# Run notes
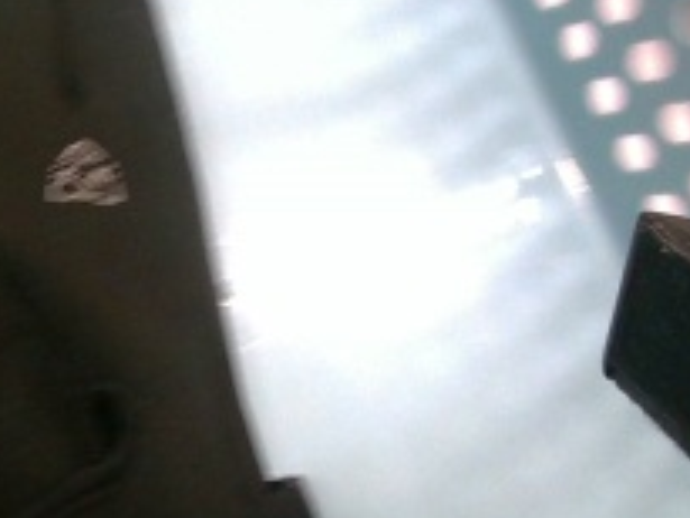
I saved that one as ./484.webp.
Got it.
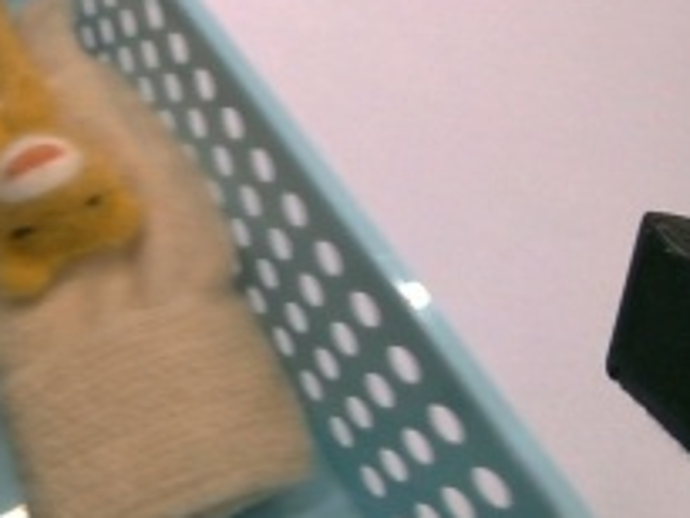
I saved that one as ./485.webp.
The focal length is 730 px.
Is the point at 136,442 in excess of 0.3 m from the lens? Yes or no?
no

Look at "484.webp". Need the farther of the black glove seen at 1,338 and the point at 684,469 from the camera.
Given the black glove seen at 1,338 and the point at 684,469, the farther one from the lens is the point at 684,469.

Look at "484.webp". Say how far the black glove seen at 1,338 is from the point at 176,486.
The actual distance between the black glove seen at 1,338 and the point at 176,486 is close to 0.041 m.

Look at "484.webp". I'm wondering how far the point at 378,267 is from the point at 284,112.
Taking depth into account, the point at 284,112 and the point at 378,267 are 0.046 m apart.

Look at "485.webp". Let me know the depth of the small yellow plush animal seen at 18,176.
The z-distance from the camera to the small yellow plush animal seen at 18,176 is 0.168 m.

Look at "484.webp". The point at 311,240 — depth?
The camera is separated from the point at 311,240 by 0.178 m.

